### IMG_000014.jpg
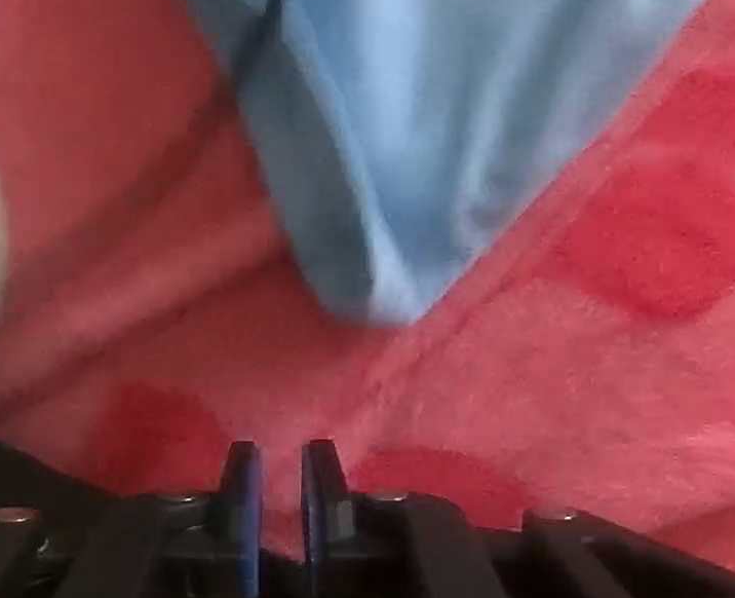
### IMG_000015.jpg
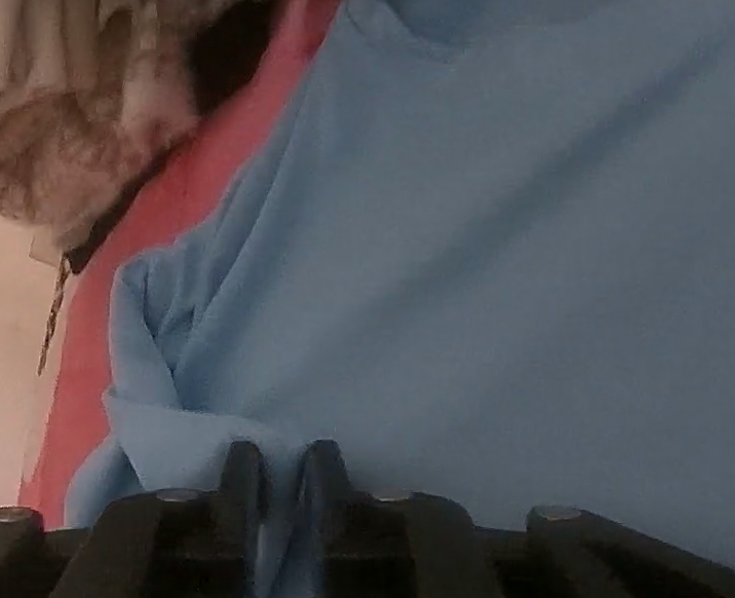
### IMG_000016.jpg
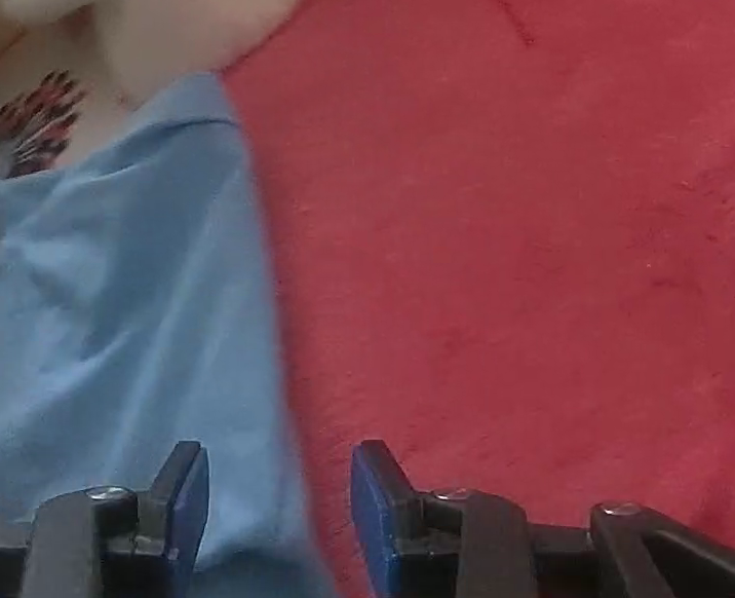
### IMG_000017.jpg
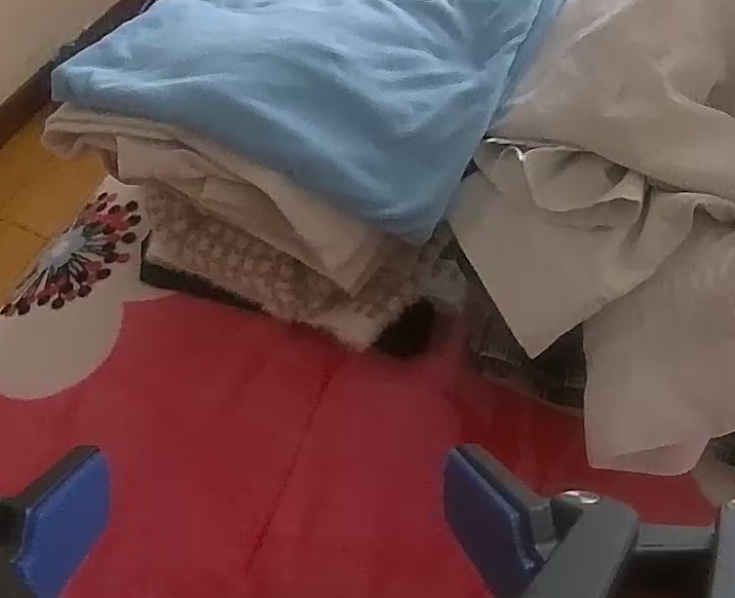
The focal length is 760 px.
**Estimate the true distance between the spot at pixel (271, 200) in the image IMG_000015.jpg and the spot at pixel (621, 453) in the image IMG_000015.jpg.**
13 centimetres

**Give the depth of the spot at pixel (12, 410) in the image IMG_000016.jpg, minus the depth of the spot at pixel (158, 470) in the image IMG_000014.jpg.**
7 centimetres

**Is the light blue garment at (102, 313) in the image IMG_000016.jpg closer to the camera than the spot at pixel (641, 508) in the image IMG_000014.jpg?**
no

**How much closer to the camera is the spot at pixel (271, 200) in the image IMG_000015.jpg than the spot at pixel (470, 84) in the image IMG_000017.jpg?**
20 centimetres

